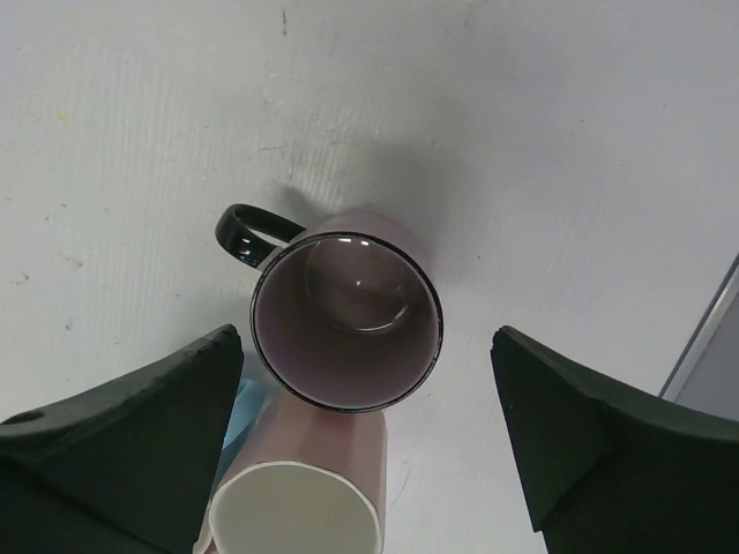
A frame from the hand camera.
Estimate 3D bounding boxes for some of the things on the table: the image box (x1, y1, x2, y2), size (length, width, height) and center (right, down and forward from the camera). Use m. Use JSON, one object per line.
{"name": "purple mug", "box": [216, 204, 443, 412], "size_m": [0.106, 0.088, 0.086], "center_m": [-0.012, 0.002, 0.244]}

